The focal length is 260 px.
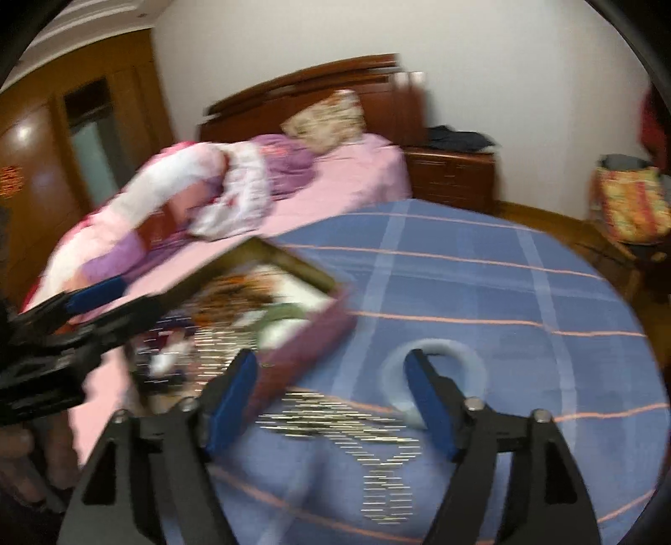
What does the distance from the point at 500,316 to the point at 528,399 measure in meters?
0.084

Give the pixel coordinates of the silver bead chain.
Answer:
(357,428)

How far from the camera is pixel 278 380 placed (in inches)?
7.59

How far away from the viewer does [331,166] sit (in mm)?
1156

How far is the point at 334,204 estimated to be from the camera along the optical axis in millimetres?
819

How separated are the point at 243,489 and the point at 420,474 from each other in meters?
0.120

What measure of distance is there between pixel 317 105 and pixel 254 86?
0.757 metres

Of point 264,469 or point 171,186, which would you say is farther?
point 171,186

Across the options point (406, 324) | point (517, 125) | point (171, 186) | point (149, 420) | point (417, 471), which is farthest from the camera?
point (517, 125)

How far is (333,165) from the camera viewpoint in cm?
116.1

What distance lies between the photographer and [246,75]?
152.4cm

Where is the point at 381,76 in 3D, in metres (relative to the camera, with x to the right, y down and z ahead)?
(0.317, -1.228, 1.109)

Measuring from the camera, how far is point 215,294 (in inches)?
9.90

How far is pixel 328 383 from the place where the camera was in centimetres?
19.1

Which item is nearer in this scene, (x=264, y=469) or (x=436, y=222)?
(x=264, y=469)

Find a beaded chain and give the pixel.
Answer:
(378, 457)

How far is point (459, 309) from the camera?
0.214 m

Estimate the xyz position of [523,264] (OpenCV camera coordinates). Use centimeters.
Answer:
(22.6, -2.5, 23.2)

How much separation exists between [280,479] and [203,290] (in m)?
0.217
